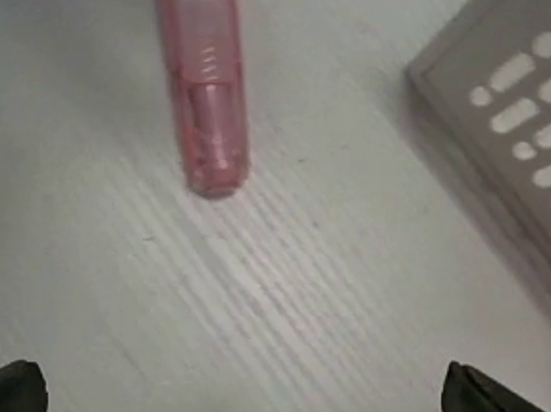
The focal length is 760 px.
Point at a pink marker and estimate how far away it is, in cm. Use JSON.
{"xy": [199, 10], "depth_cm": 25.9}
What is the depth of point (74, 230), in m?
0.257
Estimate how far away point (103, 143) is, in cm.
26.1
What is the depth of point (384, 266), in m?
0.276
